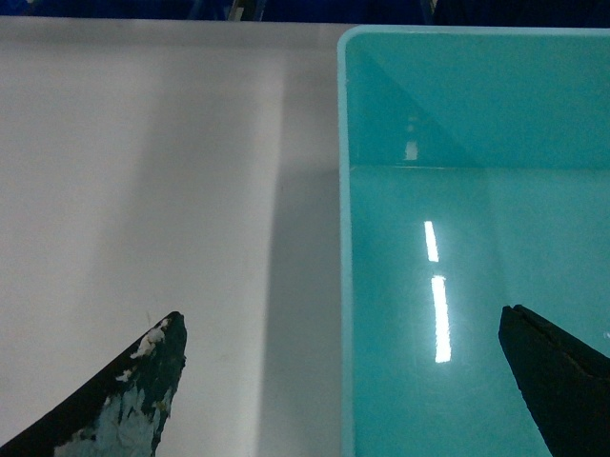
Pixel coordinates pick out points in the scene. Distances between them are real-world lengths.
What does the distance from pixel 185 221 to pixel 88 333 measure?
3.44 inches

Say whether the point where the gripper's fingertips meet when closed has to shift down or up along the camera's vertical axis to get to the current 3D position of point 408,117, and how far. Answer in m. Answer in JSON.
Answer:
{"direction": "up", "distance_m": 0.089}

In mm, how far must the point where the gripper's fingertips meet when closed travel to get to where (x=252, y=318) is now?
136

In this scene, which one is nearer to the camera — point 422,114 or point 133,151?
point 422,114

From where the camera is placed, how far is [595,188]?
10.16 inches

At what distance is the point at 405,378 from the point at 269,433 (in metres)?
0.08

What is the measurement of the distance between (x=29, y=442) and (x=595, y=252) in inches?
11.26

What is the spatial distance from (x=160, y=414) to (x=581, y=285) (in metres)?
0.24

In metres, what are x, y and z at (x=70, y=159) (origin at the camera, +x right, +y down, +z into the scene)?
(-0.176, -0.056, 0.277)

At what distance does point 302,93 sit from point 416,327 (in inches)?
7.72

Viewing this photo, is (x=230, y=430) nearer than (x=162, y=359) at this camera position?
No

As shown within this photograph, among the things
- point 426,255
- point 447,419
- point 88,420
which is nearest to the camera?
point 88,420

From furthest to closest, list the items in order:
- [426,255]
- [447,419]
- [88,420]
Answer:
[426,255] > [447,419] > [88,420]

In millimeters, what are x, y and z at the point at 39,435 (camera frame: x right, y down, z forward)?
(-44, 32, 61)

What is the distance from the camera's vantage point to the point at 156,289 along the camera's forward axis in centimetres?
23.3

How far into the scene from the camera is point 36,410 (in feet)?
0.62

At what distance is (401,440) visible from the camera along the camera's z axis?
190 millimetres

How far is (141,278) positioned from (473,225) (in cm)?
21.2

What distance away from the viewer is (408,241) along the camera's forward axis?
0.790 ft

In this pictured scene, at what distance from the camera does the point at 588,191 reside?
257mm

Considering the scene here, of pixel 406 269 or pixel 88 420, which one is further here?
pixel 406 269

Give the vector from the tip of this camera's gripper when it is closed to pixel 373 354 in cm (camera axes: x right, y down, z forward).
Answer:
(2.5, 4.3, 11.2)

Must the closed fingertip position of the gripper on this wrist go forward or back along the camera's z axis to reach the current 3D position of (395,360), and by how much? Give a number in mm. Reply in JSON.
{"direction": "forward", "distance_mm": 109}

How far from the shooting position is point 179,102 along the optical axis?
11.81 inches

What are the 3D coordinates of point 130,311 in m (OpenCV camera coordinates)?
(-0.108, 0.045, 0.227)

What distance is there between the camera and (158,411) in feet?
0.27

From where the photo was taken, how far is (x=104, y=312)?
0.746ft
